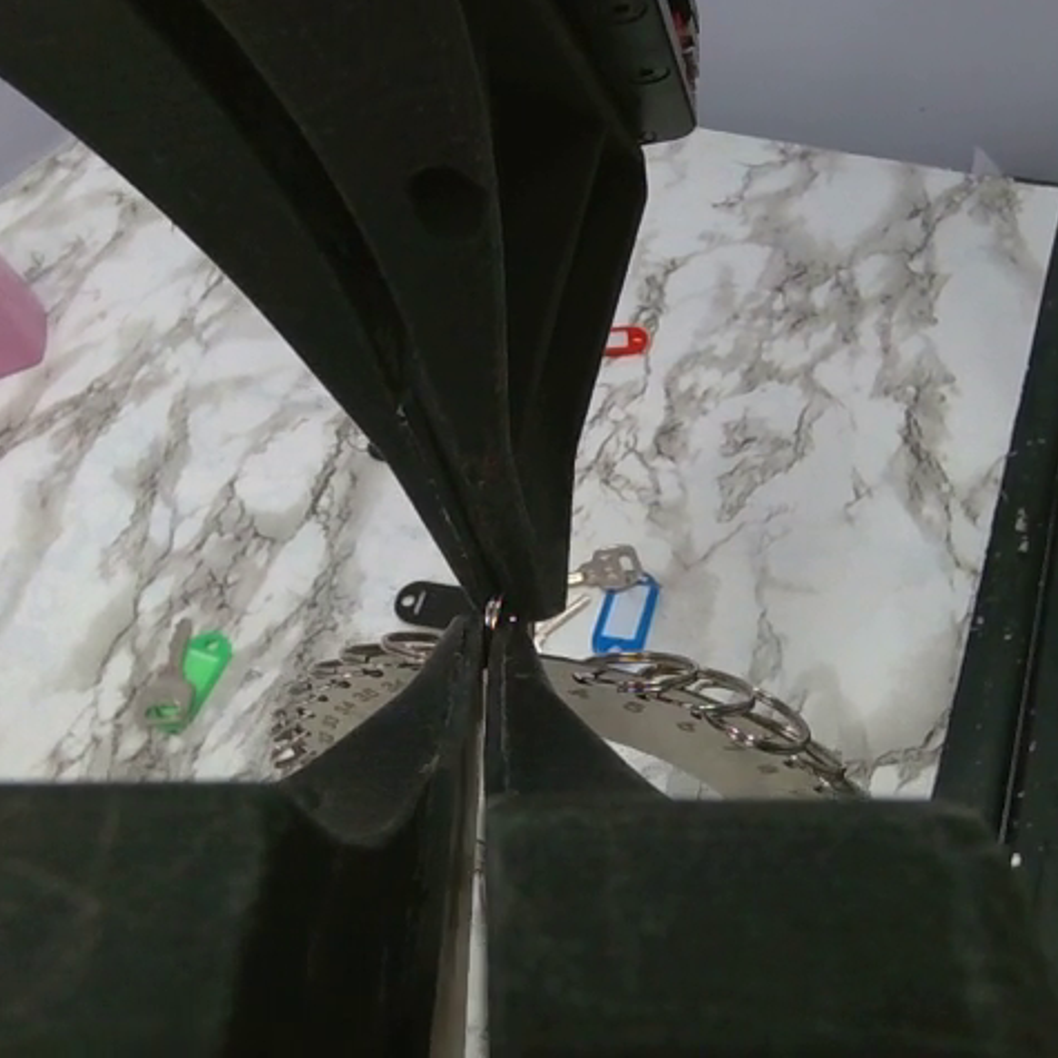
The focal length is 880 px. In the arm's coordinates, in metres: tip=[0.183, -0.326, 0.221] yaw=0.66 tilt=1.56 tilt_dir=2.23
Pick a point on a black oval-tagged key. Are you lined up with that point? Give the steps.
Black oval-tagged key: at (424, 602)
Spot straight below the gripper: (489, 643)
Error right in the picture ≈ -0.059 m
Error up in the picture ≈ 0.147 m
Picture right, in the arm's axes = (cos(yaw), sin(yaw)) = (cos(0.66), sin(0.66)) = (0.790, 0.613)
Picture up, in the arm's axes = (-sin(yaw), cos(yaw)) = (-0.613, 0.790)
Move = error right × picture right + error up × picture up = -0.059 × (0.790, 0.613) + 0.147 × (-0.613, 0.790) = (-0.137, 0.080) m
Target = tip + move = (0.183, -0.326) + (-0.137, 0.080) = (0.046, -0.246) m
Length of the move = √((-0.137)² + 0.080²) = 0.159 m
Lined up (within 0.02 m)? 0.159 ≥ 0.02, so no
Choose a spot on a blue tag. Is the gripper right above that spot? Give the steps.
Blue tag: at (622, 624)
Spot straight below the gripper: (489, 643)
Error right in the picture ≈ 0.030 m
Error up in the picture ≈ 0.131 m
Picture right, in the arm's axes = (cos(yaw), sin(yaw)) = (cos(0.66), sin(0.66)) = (0.790, 0.613)
Picture up, in the arm's axes = (-sin(yaw), cos(yaw)) = (-0.613, 0.790)
Move = error right × picture right + error up × picture up = 0.030 × (0.790, 0.613) + 0.131 × (-0.613, 0.790) = (-0.057, 0.122) m
Target = tip + move = (0.183, -0.326) + (-0.057, 0.122) = (0.126, -0.204) m
Length of the move = √((-0.057)² + 0.122²) = 0.135 m
Lined up (within 0.02 m)? 0.135 ≥ 0.02, so no
